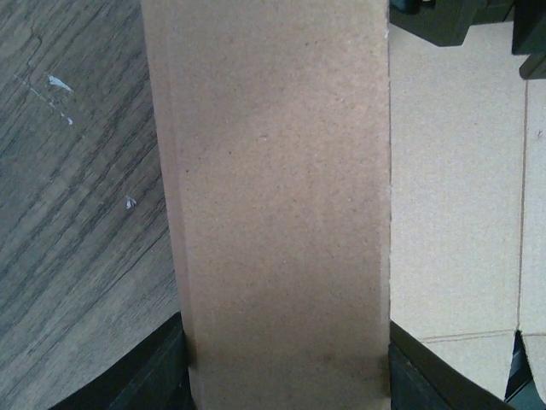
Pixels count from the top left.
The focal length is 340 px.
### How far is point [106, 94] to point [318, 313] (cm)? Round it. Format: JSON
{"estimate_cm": 15}

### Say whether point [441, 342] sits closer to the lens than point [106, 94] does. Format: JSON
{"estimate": false}

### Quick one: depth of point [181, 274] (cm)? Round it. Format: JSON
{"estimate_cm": 7}

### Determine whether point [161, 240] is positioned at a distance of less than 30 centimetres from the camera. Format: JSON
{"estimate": true}

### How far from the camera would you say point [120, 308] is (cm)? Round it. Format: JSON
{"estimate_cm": 17}

